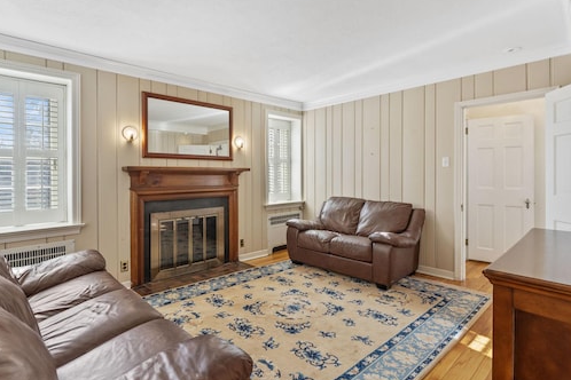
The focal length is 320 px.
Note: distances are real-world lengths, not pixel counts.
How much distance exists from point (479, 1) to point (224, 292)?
331 centimetres

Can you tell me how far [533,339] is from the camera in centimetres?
109

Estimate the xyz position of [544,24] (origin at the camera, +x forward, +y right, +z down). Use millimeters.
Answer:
(2567, 2078, -1331)

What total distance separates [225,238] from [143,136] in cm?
170

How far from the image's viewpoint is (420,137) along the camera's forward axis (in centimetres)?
404

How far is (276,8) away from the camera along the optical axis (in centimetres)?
235

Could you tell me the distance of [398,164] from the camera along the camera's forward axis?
4253 millimetres

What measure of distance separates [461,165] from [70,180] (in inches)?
168

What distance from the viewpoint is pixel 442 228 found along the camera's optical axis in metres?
3.87

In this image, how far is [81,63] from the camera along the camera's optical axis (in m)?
3.27

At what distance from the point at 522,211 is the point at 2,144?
5915 mm

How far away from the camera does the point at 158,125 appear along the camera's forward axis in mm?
3877

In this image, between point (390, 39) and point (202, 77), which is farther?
point (202, 77)

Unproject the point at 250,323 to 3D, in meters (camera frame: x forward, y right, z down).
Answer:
(2.66, -0.29, 1.11)

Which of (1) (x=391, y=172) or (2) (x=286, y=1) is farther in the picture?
(1) (x=391, y=172)

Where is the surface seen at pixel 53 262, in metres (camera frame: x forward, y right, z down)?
(2.28, -1.65, 0.52)

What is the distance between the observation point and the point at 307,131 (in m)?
5.47

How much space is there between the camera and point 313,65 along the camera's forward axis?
360 centimetres

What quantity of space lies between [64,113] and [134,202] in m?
1.13

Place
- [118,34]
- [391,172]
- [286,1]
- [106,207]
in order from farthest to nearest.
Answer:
1. [391,172]
2. [106,207]
3. [118,34]
4. [286,1]

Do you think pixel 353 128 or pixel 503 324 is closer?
pixel 503 324

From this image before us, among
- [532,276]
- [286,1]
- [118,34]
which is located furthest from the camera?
[118,34]

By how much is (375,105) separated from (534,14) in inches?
85.8
